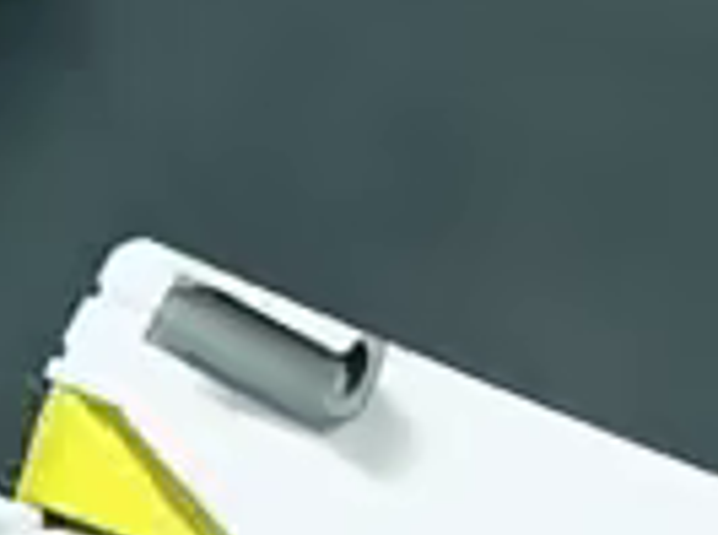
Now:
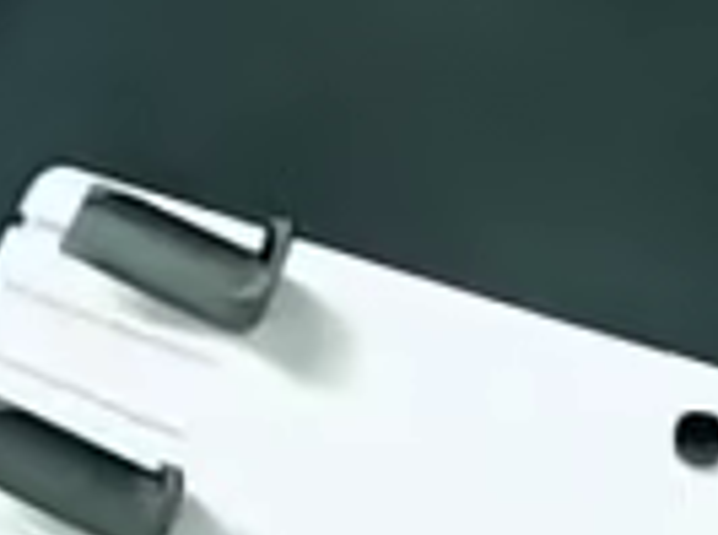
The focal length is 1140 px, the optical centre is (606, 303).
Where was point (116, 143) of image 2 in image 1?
[196, 221]
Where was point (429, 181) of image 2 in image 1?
[512, 288]
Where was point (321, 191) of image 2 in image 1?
[404, 290]
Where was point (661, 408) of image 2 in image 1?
out of view
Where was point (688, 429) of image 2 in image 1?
out of view
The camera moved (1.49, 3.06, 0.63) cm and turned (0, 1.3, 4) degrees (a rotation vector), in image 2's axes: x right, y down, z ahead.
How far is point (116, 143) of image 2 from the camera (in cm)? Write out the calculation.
Same point in image 1: (196, 221)
Lens distortion: too large to triangulate
Depth ≈ 31.2 cm
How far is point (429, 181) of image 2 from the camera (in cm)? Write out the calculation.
Same point in image 1: (512, 288)
Lens distortion: small
With the camera's turn undone = (512, 288) rotated by (0, -1.3, -4) degrees = (485, 295)
Shift in y = 295 - 181 = 114 px
Pixels from centre = 295 - 303 = -8 px
Depth = (focal length × move down - pixels from centre × move ahead) / shift = (1140 × 3.06 - (-8) × 0.63) / 114 = (3488.4 - (-5.04)) / 114 = 3493.44 / 114 = 30.6 cm
